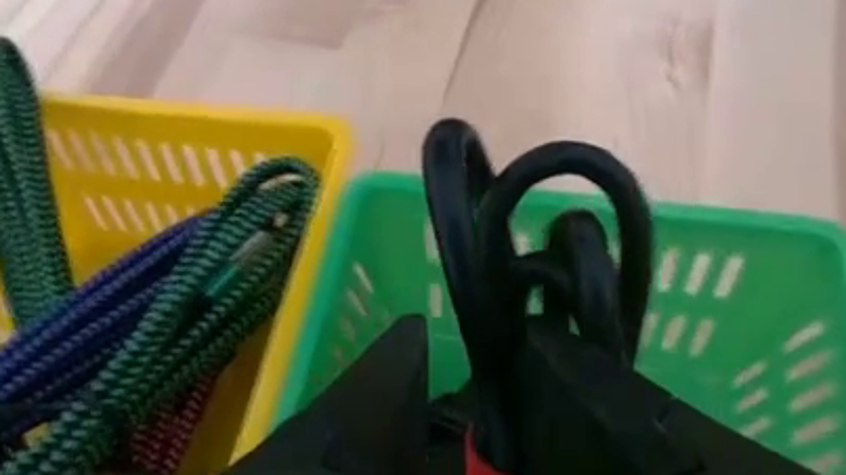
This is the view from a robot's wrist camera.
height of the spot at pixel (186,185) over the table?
The spot at pixel (186,185) is 36 mm above the table.
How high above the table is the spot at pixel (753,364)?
The spot at pixel (753,364) is 22 mm above the table.
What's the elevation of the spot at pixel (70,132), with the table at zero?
The spot at pixel (70,132) is 51 mm above the table.
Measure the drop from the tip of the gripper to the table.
To bring its tips level with the table, the hand must descend 81 mm.
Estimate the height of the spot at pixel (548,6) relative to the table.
Measured up from the table, the spot at pixel (548,6) is at 0 mm.
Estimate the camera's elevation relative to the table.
The lens's height over the table is 184 mm.
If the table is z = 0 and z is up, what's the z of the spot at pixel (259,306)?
The spot at pixel (259,306) is 50 mm above the table.
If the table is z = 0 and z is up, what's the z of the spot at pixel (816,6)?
Measured up from the table, the spot at pixel (816,6) is at 0 mm.
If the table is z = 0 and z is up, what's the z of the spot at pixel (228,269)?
Measured up from the table, the spot at pixel (228,269) is at 57 mm.
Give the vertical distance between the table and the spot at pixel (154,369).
The spot at pixel (154,369) is 59 mm above the table.
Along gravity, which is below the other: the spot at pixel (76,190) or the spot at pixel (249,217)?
Of the spot at pixel (76,190) and the spot at pixel (249,217), the spot at pixel (76,190) is lower.
